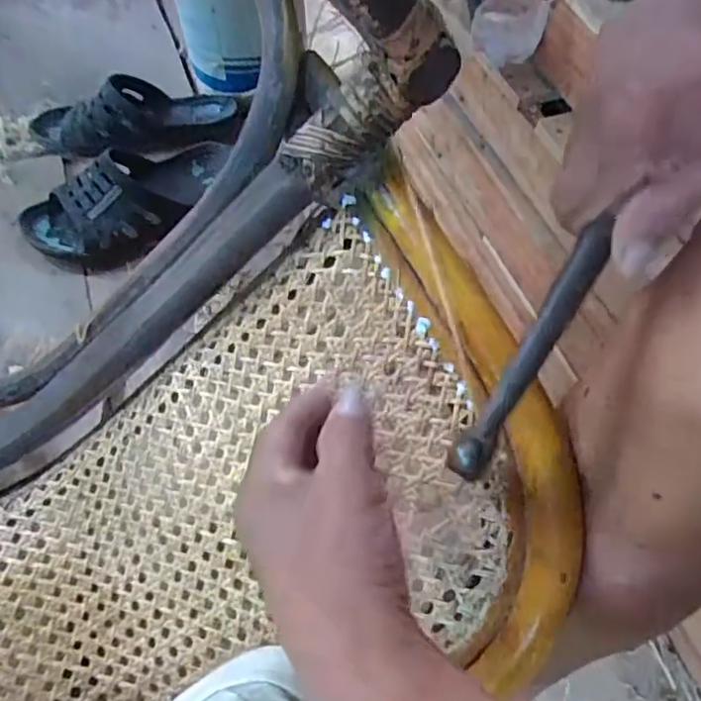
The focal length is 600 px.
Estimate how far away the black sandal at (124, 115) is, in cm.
73.9
